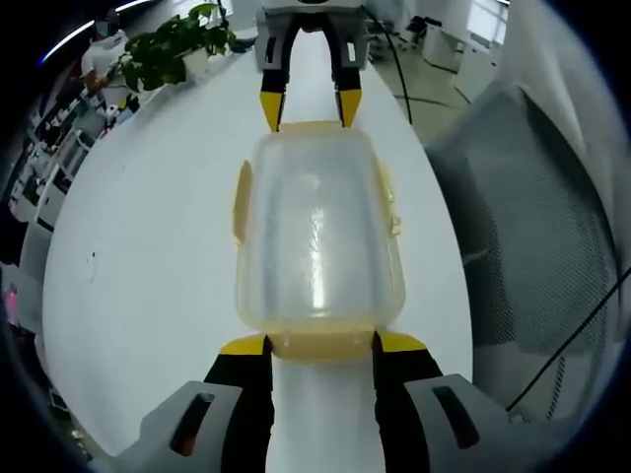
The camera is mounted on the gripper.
Query: What's the z-distance of the point at [351, 406] from the camera?
Result: about 14.7 cm
Query: Where in the image do you see a white desk, and how far from the camera (in centimetres)?
Result: [157, 266], 20.5 cm
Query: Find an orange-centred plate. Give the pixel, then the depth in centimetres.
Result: I don't see an orange-centred plate.
